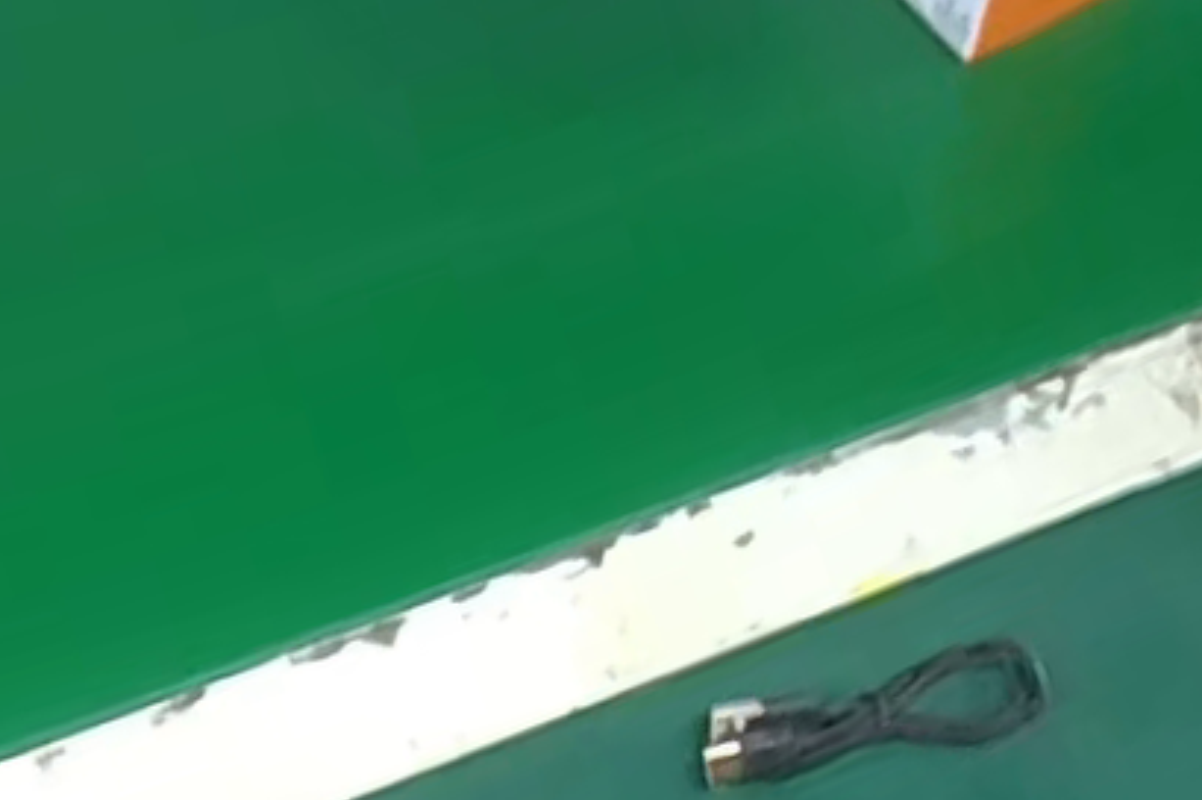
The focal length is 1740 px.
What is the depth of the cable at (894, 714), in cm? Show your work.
Opposite edges: (699, 753), (1045, 679)
Physical size ≈ 8.3 cm
Size in the image = √((1045 - 699)² + (753 - 679)²) = 354 px
Depth = focal length · physical size / size in the image = 1740 · 8.3 / 354 = 40.8 cm
